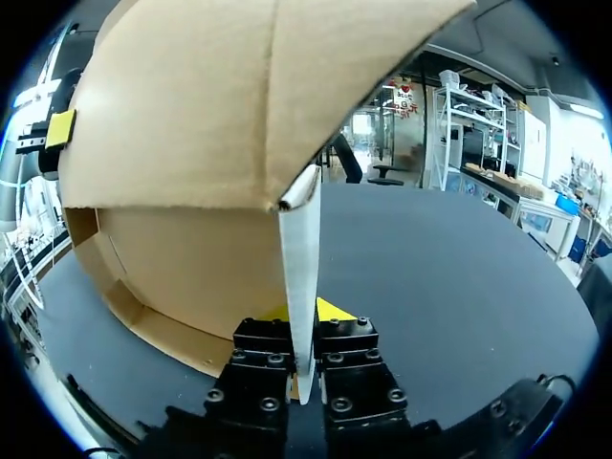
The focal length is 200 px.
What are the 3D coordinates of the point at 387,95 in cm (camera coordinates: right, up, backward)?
(122.3, 207.8, -242.1)

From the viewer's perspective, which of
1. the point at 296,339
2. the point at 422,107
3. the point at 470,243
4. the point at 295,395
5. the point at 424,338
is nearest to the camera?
the point at 296,339

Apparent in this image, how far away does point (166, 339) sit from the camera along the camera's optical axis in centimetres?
11.9

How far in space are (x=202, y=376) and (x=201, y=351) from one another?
0.022 m

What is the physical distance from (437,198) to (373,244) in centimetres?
32.7

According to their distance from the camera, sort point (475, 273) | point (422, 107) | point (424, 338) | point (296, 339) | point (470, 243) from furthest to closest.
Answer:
point (422, 107), point (470, 243), point (475, 273), point (424, 338), point (296, 339)

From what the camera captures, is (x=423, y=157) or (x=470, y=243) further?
(x=423, y=157)

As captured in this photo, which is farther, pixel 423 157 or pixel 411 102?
pixel 423 157

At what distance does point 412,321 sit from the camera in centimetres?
14.9

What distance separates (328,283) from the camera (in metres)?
0.206

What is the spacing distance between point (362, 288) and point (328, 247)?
0.289ft

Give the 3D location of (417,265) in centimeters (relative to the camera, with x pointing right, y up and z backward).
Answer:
(13.6, -4.4, -22.2)

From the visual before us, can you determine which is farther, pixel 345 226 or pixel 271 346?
pixel 345 226

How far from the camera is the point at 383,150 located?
2957mm

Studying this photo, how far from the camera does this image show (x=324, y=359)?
0.063 m

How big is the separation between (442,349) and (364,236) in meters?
0.198

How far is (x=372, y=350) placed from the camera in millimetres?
66

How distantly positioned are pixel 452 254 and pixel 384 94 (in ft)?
10.532

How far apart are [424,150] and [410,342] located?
3.346 metres

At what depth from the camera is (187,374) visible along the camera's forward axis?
106mm

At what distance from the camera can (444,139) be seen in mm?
2255

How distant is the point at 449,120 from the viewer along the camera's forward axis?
72.37 inches

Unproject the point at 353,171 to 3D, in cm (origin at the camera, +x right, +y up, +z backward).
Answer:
(33.6, 43.6, -144.0)
